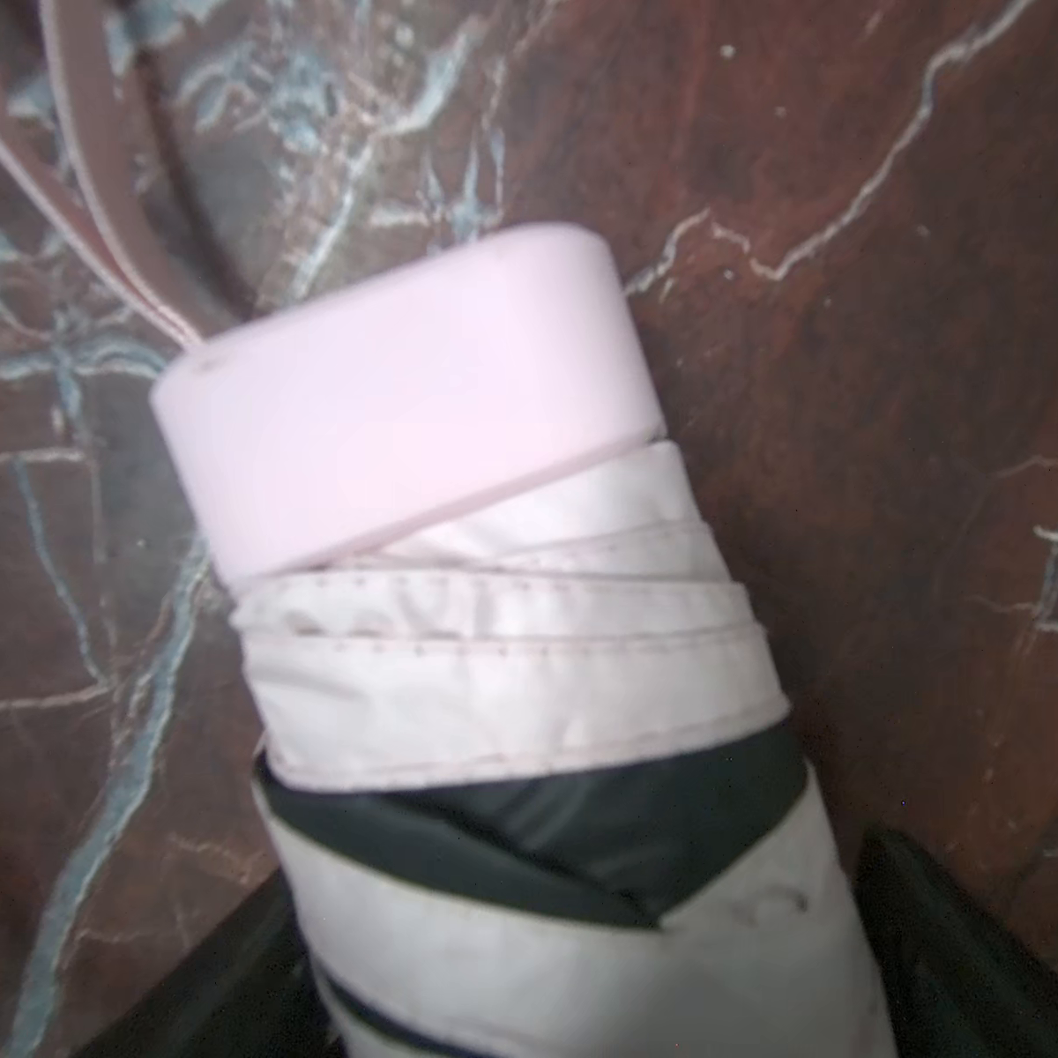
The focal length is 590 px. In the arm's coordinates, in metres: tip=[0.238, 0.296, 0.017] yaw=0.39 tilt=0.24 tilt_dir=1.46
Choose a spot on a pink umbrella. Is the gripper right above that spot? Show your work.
Pink umbrella: at (507, 659)
Going straight down, the gripper lands at: (602, 822)
Offset right in the image ≈ -0.014 m
Offset up in the image ≈ 0.046 m
Image right, in the arm's axes = (cos(yaw), sin(yaw)) = (cos(0.39), sin(0.39)) = (0.925, 0.380)
Image up, in the arm's axes = (-sin(yaw), cos(yaw)) = (-0.380, 0.925)
Move = offset right × image right + offset up × image up = -0.014 × (0.925, 0.380) + 0.046 × (-0.380, 0.925) = (-0.030, 0.037) m
New position = tip + move = (0.238, 0.296) + (-0.030, 0.037) = (0.208, 0.333) m
Distance to move = √((-0.030)² + 0.037²) = 0.048 m
Lined up (within 0.02 m)? 0.048 ≥ 0.02, so no
